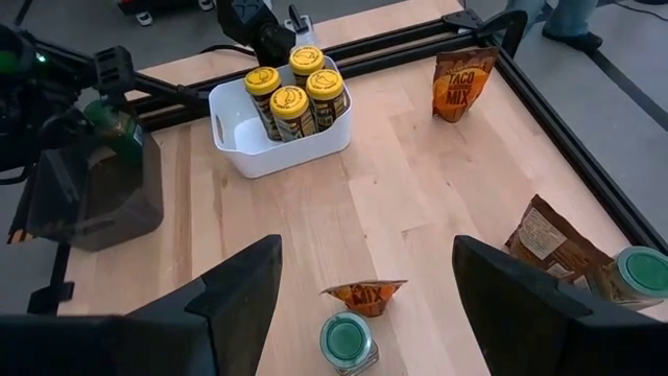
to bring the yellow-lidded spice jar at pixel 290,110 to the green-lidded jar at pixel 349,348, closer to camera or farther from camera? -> Closer
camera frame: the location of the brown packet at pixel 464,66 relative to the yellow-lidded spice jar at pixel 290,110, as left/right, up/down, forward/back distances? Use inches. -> Right 9.0 inches, up 2.5 inches and forward 0.7 inches
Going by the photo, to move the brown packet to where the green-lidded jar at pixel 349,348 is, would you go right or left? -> Left
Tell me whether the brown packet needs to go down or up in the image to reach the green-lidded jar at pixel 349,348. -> Down
